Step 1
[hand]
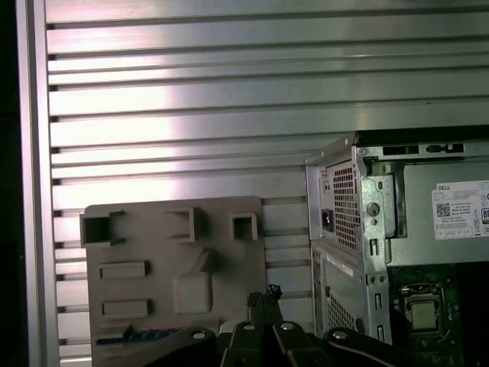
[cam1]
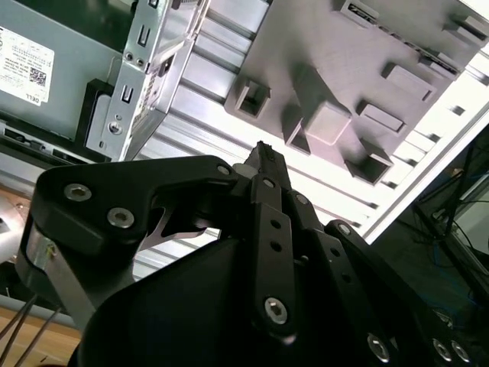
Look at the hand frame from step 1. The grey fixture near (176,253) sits 371 mm from the camera.
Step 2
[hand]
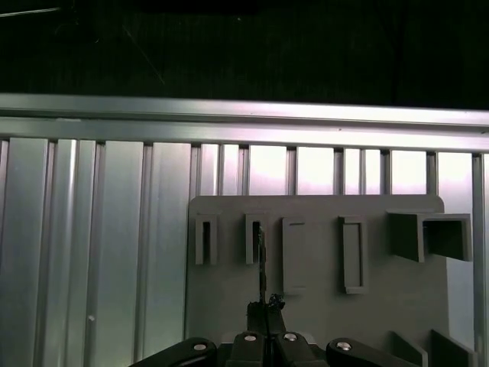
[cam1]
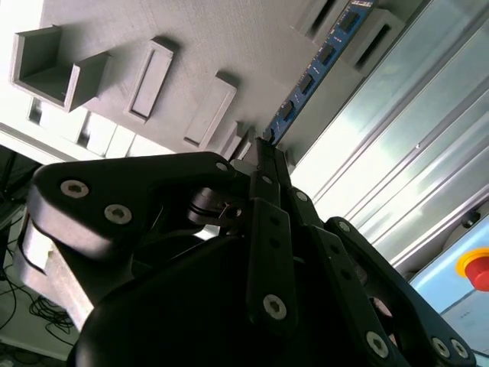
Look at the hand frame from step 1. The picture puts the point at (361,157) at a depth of 217 mm.
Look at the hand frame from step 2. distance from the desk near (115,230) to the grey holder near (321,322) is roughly 180 mm
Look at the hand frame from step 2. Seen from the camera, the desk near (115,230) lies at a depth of 243 mm.
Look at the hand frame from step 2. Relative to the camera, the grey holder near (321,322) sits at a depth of 238 mm.
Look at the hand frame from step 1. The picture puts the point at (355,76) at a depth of 390 mm.
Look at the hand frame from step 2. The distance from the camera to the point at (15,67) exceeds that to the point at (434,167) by 810 mm.
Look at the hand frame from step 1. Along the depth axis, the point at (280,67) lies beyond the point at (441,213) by 161 mm.
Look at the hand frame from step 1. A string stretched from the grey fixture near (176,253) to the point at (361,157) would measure 250 mm.
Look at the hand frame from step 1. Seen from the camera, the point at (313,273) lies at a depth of 367 mm.
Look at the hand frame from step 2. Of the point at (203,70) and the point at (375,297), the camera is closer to the point at (375,297).
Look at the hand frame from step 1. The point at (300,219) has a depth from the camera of 383 mm.
